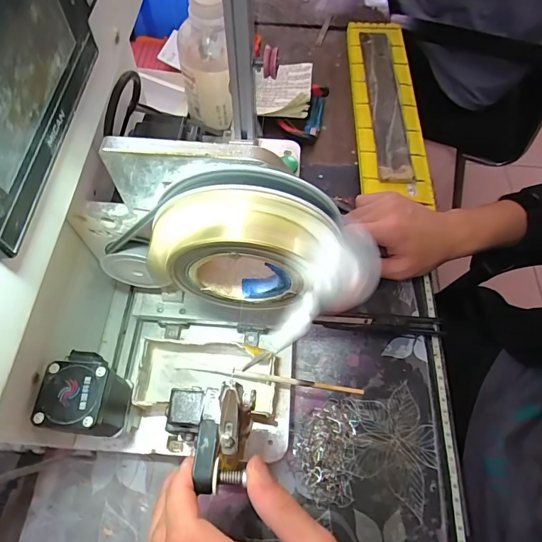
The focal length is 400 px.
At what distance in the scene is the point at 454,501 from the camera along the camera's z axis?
1.077ft

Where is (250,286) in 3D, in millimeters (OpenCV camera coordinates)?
(-15, 11, 278)

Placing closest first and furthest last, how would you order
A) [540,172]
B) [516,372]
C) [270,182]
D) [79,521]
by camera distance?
[270,182] → [79,521] → [516,372] → [540,172]

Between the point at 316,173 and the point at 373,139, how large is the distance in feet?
0.268

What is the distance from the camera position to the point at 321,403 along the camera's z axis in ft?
1.178

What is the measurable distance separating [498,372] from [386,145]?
0.309 metres

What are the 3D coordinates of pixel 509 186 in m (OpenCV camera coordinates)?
(0.832, -0.296, 1.387)

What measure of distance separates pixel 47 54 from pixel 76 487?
0.319m

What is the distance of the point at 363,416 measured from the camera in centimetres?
35.6

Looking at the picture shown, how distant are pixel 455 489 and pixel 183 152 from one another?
33.9 centimetres

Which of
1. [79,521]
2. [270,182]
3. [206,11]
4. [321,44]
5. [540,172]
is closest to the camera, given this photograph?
[270,182]

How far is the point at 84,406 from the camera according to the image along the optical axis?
252 mm

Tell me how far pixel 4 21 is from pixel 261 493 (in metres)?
0.243

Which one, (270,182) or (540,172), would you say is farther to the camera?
(540,172)

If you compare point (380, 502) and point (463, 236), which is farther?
point (463, 236)

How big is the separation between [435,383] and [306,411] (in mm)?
125

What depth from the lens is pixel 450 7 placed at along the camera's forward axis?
66.5cm

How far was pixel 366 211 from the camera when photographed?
41.1cm

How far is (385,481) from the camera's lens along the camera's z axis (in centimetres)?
33.3

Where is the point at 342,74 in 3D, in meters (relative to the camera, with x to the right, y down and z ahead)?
(0.100, -0.276, 0.556)

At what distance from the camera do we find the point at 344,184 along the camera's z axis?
0.475m

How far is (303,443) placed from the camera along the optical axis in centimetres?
34.4

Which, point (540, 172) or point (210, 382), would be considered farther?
point (540, 172)
